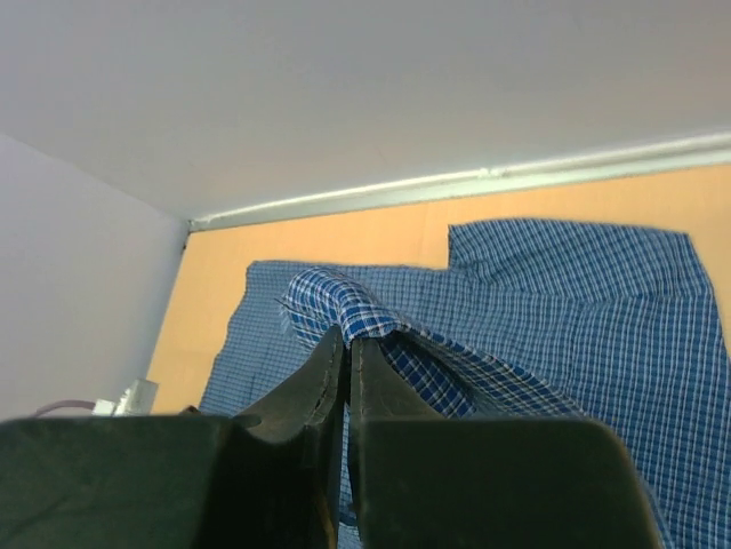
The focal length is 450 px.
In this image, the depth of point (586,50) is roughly 35 centimetres.
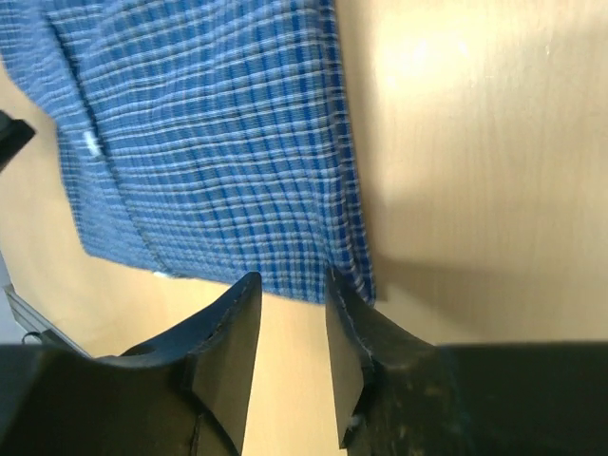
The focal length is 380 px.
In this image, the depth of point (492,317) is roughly 13 centimetres.
